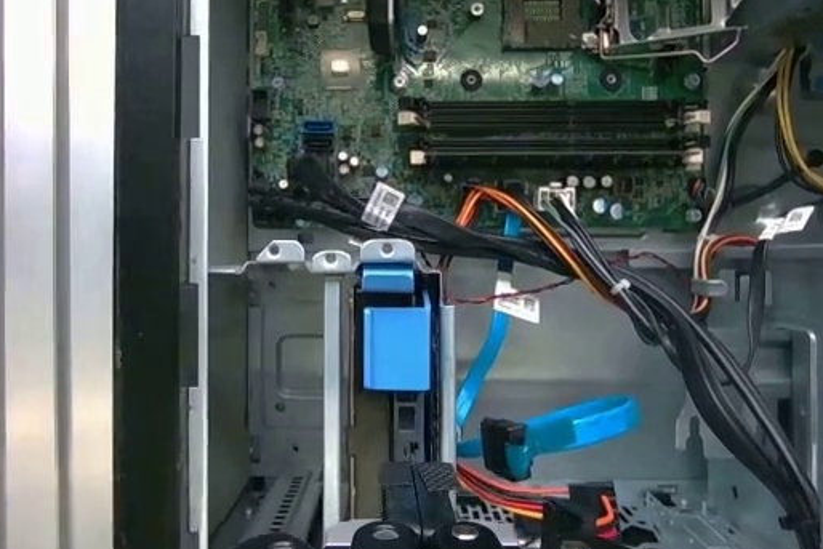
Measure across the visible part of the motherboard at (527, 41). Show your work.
Actual span ≈ 23.5 cm
Endpoints: (252, 37), (697, 45)
Span in the image = √((697 − 252)² + (45 − 37)²) = 445 px
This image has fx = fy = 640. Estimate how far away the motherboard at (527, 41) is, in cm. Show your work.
Depth = focal length × actual span / span in the image = 640 × 23.5 / 445 = 33.8 cm
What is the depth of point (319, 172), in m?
0.293
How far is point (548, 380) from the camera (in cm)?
35.7
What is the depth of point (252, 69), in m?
0.348
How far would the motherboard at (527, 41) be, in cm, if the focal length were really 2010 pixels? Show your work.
Depth = focal length × actual span / span in the image = 2010 × 23.5 / 445 = 106.1 cm
